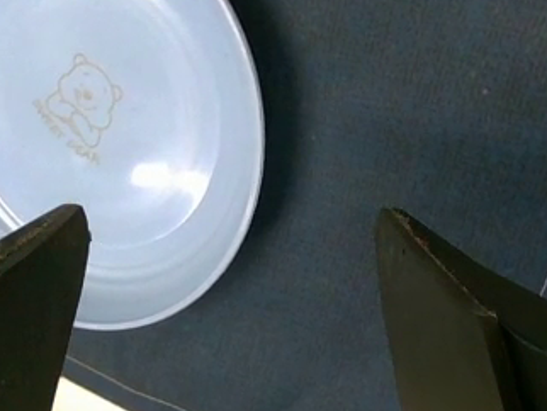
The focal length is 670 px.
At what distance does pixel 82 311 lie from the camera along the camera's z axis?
1.050ft

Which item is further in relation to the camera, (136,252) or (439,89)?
(136,252)

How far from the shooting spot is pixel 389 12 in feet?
0.796

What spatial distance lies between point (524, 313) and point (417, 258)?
0.026 meters

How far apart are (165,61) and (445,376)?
0.704ft

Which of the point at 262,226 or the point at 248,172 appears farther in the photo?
the point at 262,226

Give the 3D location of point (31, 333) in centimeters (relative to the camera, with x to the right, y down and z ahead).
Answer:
(-4.1, 2.2, 11.5)

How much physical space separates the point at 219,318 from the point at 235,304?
12 millimetres

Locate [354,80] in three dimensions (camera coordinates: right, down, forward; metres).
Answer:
(0.031, -0.049, 0.256)

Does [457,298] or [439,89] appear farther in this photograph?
[439,89]

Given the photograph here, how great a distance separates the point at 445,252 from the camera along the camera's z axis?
0.379 feet

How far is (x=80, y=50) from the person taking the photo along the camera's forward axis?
296mm

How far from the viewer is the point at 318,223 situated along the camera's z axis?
282 millimetres

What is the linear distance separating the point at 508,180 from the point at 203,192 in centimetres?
12.6

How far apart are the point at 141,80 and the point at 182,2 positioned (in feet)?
0.139

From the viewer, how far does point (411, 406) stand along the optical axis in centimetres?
12.1

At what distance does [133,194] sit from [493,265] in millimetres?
160

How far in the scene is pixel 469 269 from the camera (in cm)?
10.7

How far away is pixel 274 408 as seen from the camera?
0.322 m

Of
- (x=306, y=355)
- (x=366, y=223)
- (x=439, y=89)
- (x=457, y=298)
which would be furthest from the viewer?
(x=306, y=355)

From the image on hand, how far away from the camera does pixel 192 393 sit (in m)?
0.337

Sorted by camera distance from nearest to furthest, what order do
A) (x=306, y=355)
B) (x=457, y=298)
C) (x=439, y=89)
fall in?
1. (x=457, y=298)
2. (x=439, y=89)
3. (x=306, y=355)

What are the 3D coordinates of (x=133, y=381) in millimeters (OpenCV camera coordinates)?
(-72, 89, 349)
